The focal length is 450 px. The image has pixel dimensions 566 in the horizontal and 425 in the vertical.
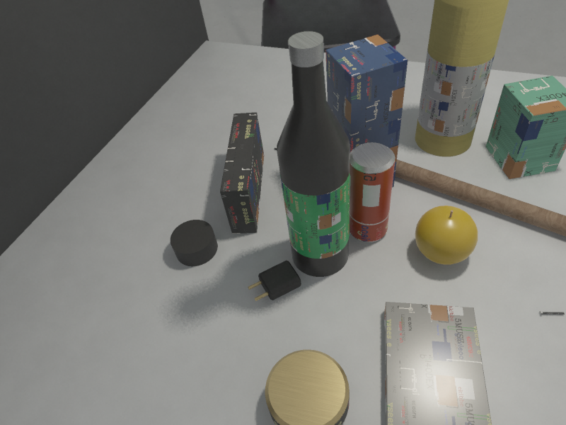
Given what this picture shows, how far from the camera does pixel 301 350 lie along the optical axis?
48.3cm

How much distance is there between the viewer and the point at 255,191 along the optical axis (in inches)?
25.50

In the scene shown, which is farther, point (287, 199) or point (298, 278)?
point (298, 278)

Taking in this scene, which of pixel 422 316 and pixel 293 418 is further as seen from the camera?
pixel 422 316

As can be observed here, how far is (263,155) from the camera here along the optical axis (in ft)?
2.45

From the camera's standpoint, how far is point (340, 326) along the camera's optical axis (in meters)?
0.53

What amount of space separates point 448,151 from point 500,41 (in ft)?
6.00

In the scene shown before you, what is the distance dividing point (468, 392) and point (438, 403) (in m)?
0.03

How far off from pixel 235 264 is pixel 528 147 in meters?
0.43

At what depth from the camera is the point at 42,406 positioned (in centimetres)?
50.5

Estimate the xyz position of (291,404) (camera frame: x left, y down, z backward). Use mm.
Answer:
(-9, 188, -445)

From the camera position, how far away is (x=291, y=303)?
1.842ft

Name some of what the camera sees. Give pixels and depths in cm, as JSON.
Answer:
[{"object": "cylinder", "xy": [194, 242], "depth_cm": 60.5}, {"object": "charger", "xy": [277, 280], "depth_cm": 56.0}, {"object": "box", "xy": [367, 91], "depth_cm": 53.5}]

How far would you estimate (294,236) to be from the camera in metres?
0.54

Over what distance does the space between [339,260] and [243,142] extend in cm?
21.7

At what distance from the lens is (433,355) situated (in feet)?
1.57

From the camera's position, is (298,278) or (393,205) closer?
(298,278)

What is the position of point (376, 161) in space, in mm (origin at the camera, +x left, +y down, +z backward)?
(-107, -59, -522)
